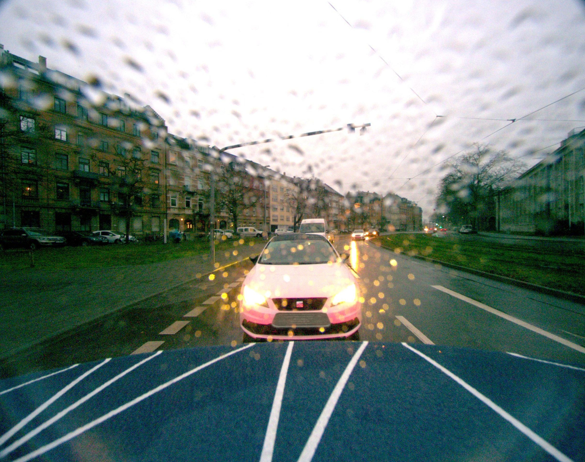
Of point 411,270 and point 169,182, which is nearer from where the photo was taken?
point 411,270

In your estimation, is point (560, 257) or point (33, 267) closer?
point (33, 267)

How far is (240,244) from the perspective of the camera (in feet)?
74.3

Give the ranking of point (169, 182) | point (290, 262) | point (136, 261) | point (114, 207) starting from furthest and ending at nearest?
point (169, 182)
point (114, 207)
point (136, 261)
point (290, 262)

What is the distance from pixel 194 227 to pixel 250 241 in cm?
1835

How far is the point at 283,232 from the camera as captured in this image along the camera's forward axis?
4298cm

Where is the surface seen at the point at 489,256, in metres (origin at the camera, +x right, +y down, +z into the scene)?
(9.61, 1.25, 10.68)

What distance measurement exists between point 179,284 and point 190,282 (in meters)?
0.38

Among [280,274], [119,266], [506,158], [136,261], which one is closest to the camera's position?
[280,274]

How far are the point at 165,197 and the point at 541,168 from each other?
64.7 m

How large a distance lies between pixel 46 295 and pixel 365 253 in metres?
13.9

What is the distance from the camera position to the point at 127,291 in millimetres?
6116

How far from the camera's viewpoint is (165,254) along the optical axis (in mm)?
14451

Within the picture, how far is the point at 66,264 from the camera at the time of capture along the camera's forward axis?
999cm

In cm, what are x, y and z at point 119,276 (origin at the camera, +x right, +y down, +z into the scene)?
(-603, 159, 763)

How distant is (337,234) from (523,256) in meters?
40.3

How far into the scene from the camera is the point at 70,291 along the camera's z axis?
19.3 feet

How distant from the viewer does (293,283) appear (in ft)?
10.5

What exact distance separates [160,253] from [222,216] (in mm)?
31219

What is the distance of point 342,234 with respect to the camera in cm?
5305

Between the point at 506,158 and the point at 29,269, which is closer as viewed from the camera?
the point at 29,269

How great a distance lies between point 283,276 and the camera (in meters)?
3.52

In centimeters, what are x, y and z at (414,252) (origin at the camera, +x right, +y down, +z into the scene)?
(729, 127, 1305)
